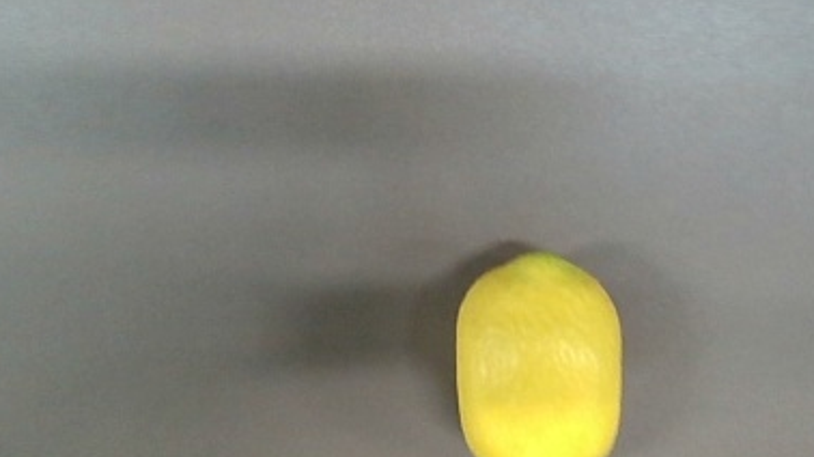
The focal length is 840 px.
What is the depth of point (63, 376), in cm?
32.2
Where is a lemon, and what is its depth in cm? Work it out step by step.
Location: (539, 333)
Opposite edges: (457, 371), (621, 371)
Size in the image = 621 - 457 = 164 px
Real size ≈ 5.5 cm
Distance from the camera = focal length × real size / size in the image = 840 × 5.5 / 164 = 28.2 cm
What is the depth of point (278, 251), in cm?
31.3
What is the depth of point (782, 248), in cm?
31.1
